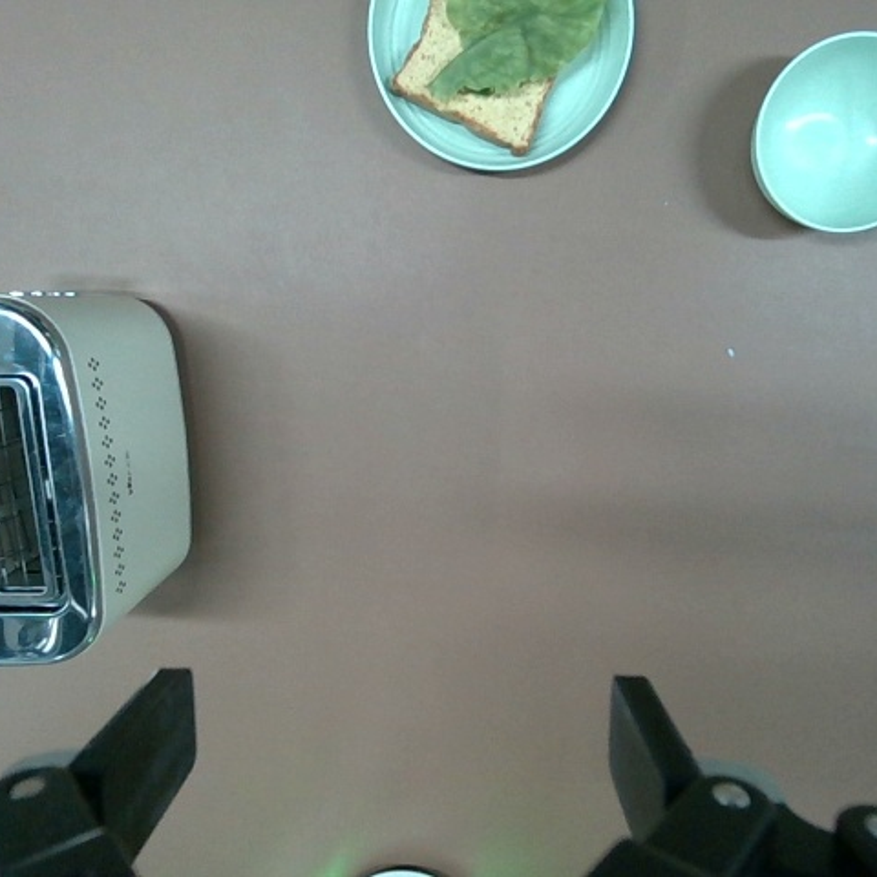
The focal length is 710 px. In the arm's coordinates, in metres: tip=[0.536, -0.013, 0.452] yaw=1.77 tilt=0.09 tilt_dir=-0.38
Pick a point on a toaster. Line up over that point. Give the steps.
Toaster: pixel (53, 391)
Going straight down, the gripper lands at: (462, 432)
Error right in the image ≈ -0.249 m
Error up in the image ≈ 0.055 m
Image right, in the arm's axes = (cos(yaw), sin(yaw)) = (cos(1.77), sin(1.77)) = (-0.198, 0.980)
Image up, in the arm's axes = (-sin(yaw), cos(yaw)) = (-0.980, -0.198)
Move = error right * image right + error up * image up = -0.249 * (-0.198, 0.980) + 0.055 * (-0.980, -0.198) = (-0.005, -0.255) m
New position = tip + move = (0.536, -0.013) + (-0.005, -0.255) = (0.531, -0.268) m
Distance to move = sqrt((-0.005)^2 + (-0.255)^2) = 0.255 m
Already lined up (within 0.02 m)? 0.255 >= 0.02, so no
